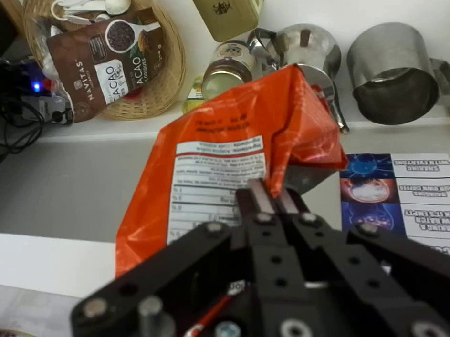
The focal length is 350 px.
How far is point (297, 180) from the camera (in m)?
0.173
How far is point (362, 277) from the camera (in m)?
0.091
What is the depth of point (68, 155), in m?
0.704
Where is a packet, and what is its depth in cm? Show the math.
Position in the image: (108, 55)
Opposite edges: (61, 81), (162, 46)
Size in the image = √((162 − 61)² + (81 − 46)²) = 107 px
True size ≈ 17.6 cm
Distance = focal length × true size ÷ size in the image = 350 × 17.6 ÷ 107 = 57.6 cm
